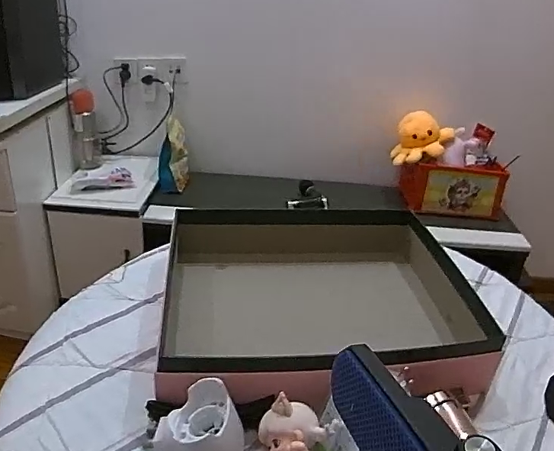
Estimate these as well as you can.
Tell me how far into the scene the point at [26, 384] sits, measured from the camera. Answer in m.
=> 0.323 meters
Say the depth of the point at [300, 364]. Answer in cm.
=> 32.1 centimeters
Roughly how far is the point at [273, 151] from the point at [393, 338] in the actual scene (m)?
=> 1.199 meters
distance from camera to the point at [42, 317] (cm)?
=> 129.7 centimeters
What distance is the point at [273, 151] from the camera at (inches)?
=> 61.7 inches
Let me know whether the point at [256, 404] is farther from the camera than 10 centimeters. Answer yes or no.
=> Yes
